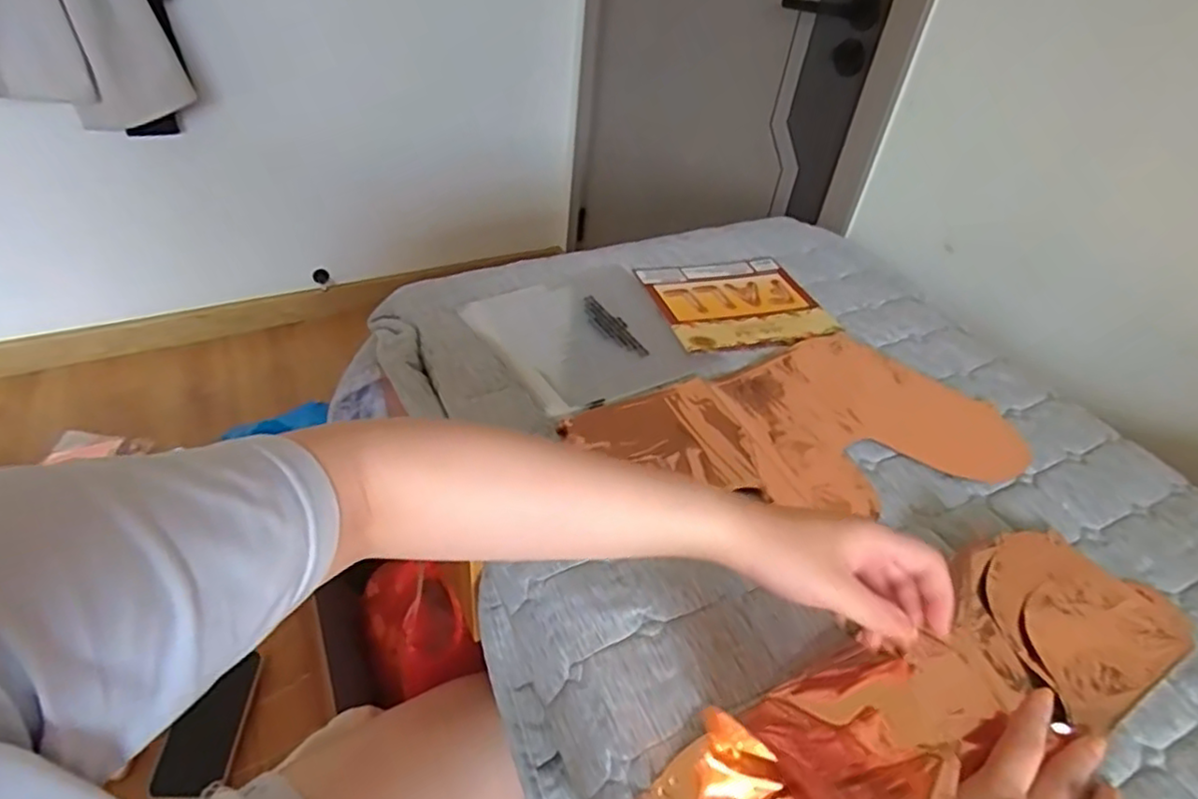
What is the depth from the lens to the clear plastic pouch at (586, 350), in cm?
68.9
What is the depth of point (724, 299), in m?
0.764
